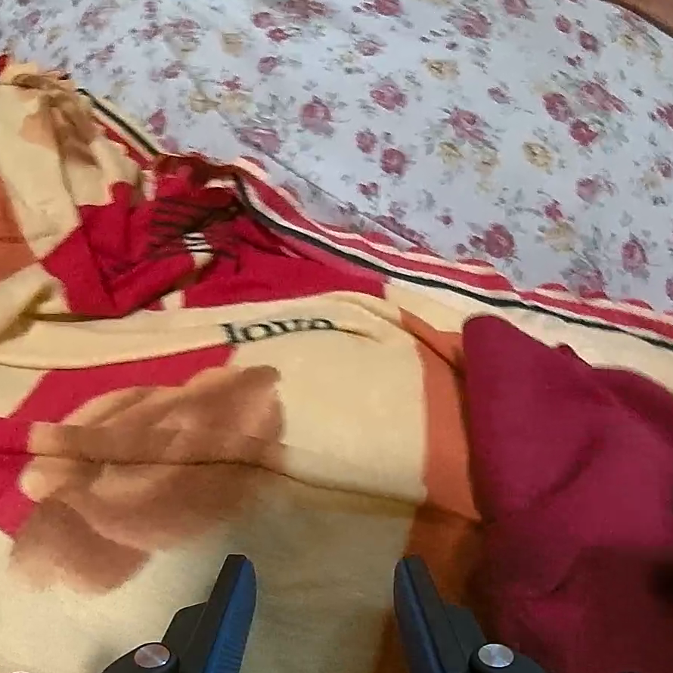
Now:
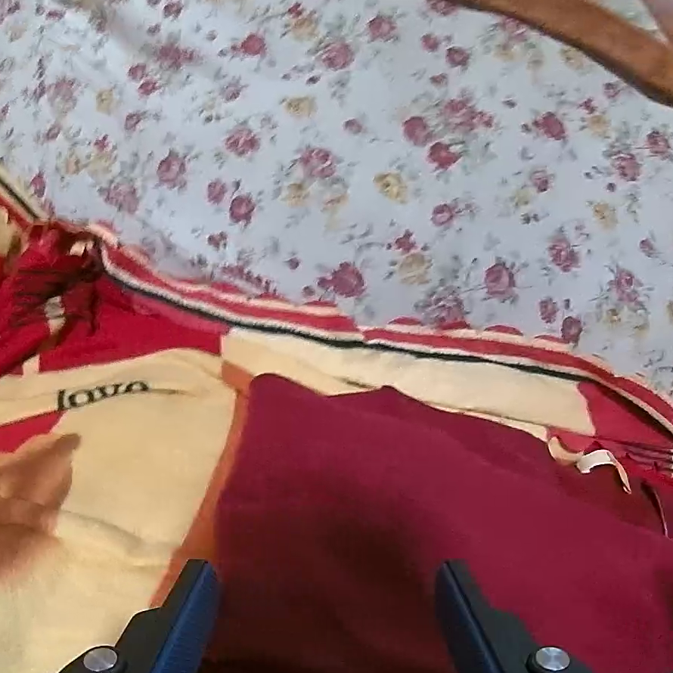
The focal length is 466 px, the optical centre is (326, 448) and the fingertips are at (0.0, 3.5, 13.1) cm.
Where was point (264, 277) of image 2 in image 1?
[417, 230]
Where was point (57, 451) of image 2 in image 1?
[250, 383]
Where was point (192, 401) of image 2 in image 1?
[374, 343]
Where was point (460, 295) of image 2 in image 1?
[600, 266]
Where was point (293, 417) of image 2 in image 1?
[521, 362]
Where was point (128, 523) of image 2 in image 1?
[360, 461]
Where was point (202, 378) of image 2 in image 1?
[377, 321]
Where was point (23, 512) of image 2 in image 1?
[237, 445]
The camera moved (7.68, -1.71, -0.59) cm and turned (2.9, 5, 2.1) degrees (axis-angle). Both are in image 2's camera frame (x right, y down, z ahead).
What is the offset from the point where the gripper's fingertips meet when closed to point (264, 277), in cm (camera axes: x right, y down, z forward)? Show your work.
In image 1: (417, 230)
Lens distortion: too large to triangulate
Depth by eye ≈ 31.7 cm
Right of the camera ≈ -4.5 cm
Down from the camera ≈ -12.3 cm
Offset = (right, down, depth) - fingertips = (-4.5, -12.3, 31.7) - (0.0, 3.5, 13.1) = (-4.5, -15.8, 18.6) cm
Would the fingertips close on that exact spot? no
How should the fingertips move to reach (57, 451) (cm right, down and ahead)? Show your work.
In image 1: (250, 383)
Lens distortion: too large to triangulate
Depth by eye ≈ 18.8 cm
Right of the camera ≈ -12.4 cm
Down from the camera ≈ 0.2 cm
Offset = (right, down, depth) - fingertips = (-12.4, 0.2, 18.8) - (0.0, 3.5, 13.1) = (-12.4, -3.3, 5.7) cm
Would the fingertips close on that exact spot? no
